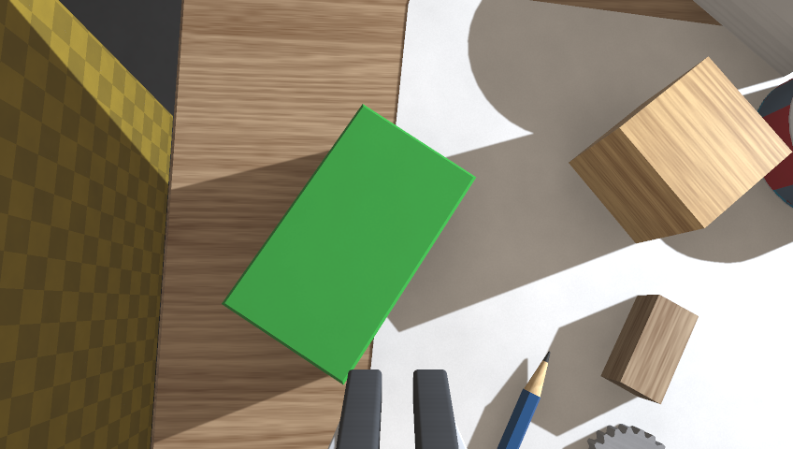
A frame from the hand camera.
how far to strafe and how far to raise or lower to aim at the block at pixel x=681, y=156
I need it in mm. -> 126 millimetres to the right, then 29 millimetres up
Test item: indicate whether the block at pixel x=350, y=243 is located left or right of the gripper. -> left
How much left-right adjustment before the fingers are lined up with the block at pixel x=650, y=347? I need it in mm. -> 123 millimetres to the right
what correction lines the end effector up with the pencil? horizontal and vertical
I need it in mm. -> 63 millimetres to the right, then 95 millimetres down
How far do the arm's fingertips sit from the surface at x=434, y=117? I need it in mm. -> 201 millimetres
